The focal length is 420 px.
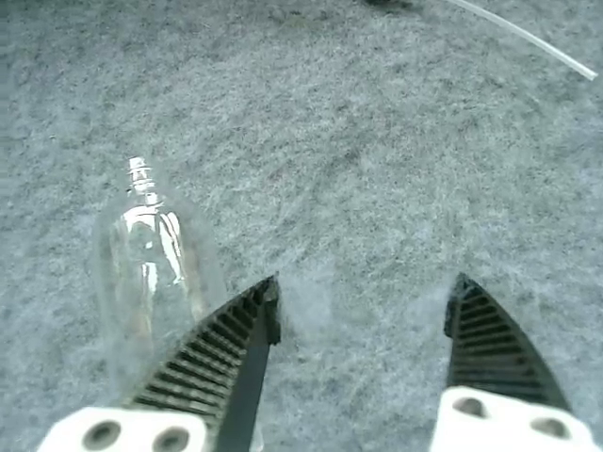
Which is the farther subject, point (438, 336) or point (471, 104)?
point (471, 104)

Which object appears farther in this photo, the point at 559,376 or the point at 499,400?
the point at 559,376

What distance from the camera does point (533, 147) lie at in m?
0.182

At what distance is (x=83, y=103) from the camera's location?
0.213 metres

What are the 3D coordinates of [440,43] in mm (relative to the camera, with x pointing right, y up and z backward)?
(68, 90, -209)

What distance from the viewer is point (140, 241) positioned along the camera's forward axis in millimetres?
180

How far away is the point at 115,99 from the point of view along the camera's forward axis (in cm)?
21.2

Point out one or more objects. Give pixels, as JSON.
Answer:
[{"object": "capless clear bottle", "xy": [152, 259]}]

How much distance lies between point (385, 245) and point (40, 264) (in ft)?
0.473

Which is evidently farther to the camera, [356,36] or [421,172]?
[356,36]

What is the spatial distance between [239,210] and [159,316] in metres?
0.053

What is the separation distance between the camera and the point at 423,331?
0.156 metres

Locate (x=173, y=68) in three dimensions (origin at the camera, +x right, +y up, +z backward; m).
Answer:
(-0.065, 0.080, -0.217)

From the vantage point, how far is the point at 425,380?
0.150 m

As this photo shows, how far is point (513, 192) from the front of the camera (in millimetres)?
175

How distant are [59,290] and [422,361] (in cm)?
14.5

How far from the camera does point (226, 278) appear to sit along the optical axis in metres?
0.170

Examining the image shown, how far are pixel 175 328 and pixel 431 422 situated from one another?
98 millimetres
